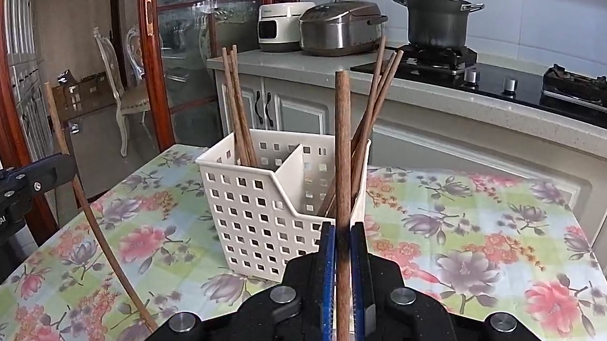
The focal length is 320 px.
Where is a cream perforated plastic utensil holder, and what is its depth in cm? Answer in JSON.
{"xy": [262, 211], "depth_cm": 28.1}
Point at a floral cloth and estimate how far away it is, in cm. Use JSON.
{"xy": [485, 244], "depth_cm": 38.2}
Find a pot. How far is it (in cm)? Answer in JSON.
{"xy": [436, 18], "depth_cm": 85.4}
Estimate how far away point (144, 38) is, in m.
1.16
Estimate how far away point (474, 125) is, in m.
0.67
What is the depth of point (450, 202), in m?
0.47
